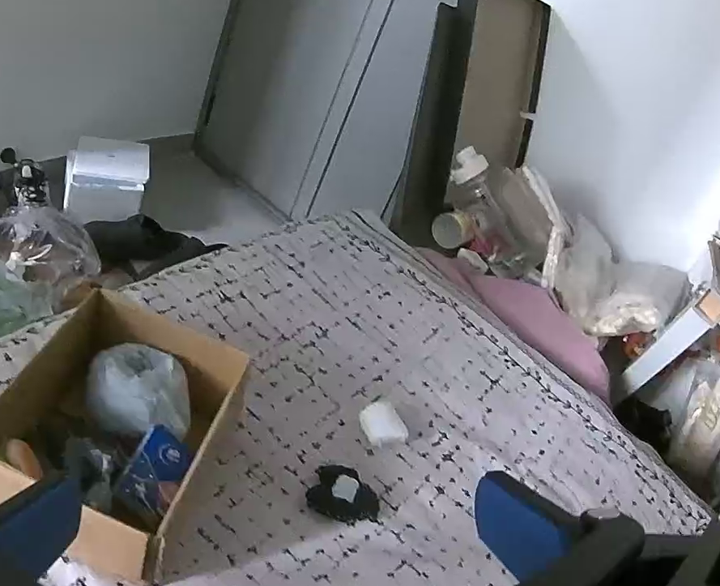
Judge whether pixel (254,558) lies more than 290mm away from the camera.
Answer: yes
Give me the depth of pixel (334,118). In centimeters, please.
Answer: approximately 152.9cm
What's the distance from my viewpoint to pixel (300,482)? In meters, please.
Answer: approximately 0.529m
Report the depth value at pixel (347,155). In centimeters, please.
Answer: approximately 153.4cm
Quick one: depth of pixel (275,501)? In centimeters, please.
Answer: approximately 50.5cm
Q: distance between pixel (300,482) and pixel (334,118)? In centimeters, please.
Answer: approximately 118.0cm
